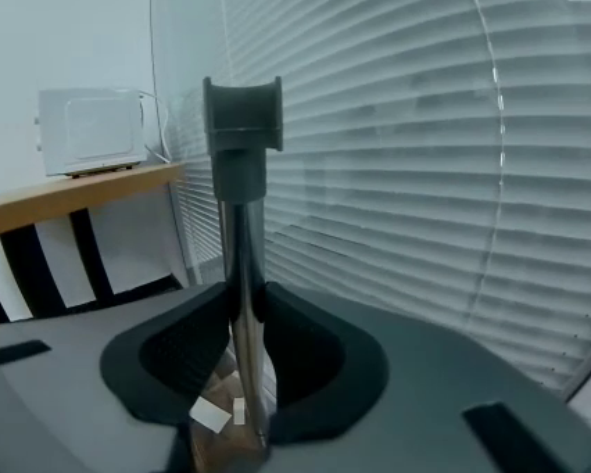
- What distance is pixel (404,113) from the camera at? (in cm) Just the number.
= 17.0
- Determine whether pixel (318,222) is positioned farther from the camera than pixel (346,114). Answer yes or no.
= yes
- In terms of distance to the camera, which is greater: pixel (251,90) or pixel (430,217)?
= pixel (430,217)
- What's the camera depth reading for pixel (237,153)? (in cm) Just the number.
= 7.3
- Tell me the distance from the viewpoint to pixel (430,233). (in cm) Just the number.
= 20.1
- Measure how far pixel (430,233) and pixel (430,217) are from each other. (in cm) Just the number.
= 1.7
